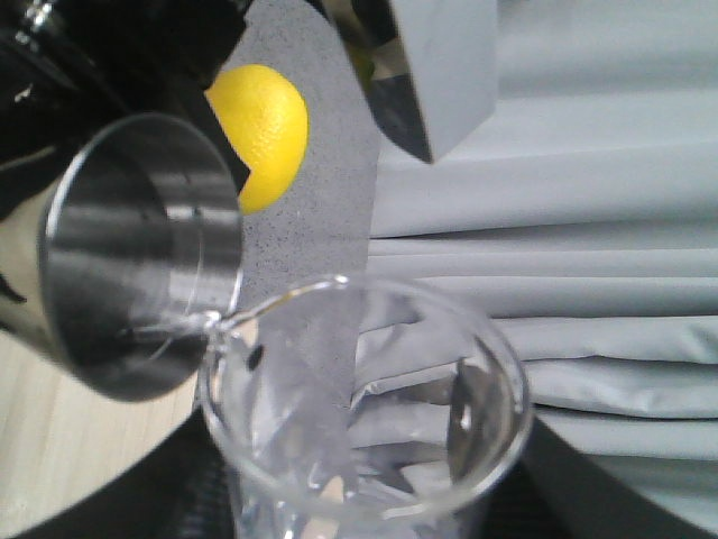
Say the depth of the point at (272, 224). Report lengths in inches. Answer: The depth of the point at (272, 224) is 18 inches.
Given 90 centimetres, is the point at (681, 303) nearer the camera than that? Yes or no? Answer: Yes
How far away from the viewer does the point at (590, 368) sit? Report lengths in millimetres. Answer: The distance between the lens and the point at (590, 368) is 540 millimetres.
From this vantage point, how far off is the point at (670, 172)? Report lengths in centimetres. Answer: The camera is separated from the point at (670, 172) by 59 centimetres.
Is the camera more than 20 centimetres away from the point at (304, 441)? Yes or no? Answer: No
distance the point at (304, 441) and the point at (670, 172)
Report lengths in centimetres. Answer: The actual distance between the point at (304, 441) and the point at (670, 172) is close to 60 centimetres.
